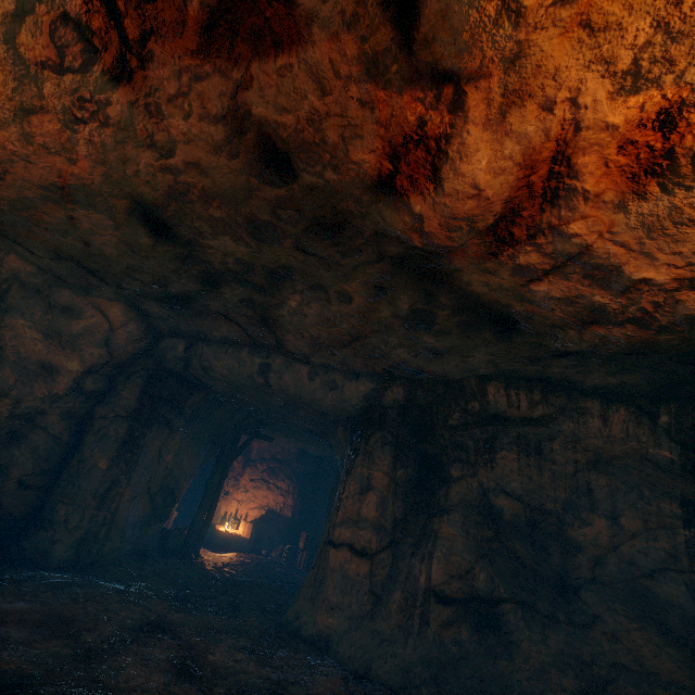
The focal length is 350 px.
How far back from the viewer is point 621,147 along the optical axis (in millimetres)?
2549

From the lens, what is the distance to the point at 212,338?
8.38 metres

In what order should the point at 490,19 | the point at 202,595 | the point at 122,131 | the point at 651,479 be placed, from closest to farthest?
the point at 490,19 < the point at 122,131 < the point at 651,479 < the point at 202,595

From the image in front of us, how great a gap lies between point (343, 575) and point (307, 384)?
397 centimetres

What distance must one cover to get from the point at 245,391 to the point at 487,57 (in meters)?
8.54

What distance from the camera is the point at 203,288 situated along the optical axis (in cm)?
613

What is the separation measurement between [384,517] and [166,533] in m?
8.21

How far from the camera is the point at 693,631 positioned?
5422 mm

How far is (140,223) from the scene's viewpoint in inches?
171

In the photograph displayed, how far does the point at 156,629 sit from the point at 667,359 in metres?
8.40

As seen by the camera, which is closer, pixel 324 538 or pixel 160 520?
pixel 324 538

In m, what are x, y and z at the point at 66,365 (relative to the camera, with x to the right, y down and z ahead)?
(-5.93, 0.38, 7.34)

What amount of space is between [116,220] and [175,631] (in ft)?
19.8

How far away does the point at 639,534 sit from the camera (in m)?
6.31

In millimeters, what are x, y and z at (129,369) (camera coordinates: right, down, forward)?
(-5311, 543, 8477)

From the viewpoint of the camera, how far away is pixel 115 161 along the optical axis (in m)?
3.52

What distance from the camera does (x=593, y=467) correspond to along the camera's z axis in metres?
6.75

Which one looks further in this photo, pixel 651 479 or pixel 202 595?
pixel 202 595

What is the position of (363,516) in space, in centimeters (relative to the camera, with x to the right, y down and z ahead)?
(31, 331, 681)

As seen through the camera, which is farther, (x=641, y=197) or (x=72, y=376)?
(x=72, y=376)

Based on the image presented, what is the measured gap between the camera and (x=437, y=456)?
7836mm

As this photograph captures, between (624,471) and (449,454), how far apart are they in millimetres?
3161

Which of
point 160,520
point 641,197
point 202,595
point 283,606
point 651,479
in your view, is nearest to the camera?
point 641,197
